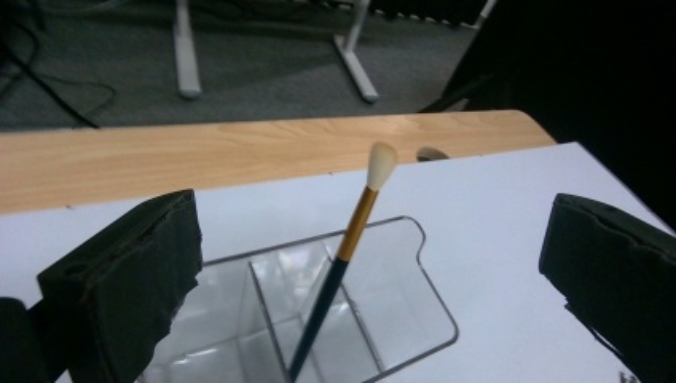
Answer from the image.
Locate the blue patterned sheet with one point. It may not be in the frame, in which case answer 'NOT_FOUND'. NOT_FOUND
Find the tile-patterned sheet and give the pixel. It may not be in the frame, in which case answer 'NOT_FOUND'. NOT_FOUND
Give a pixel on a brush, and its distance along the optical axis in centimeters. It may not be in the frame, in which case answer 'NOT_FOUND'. (346, 243), 15.4 cm
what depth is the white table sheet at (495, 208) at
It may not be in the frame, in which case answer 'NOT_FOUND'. 35.8 cm.
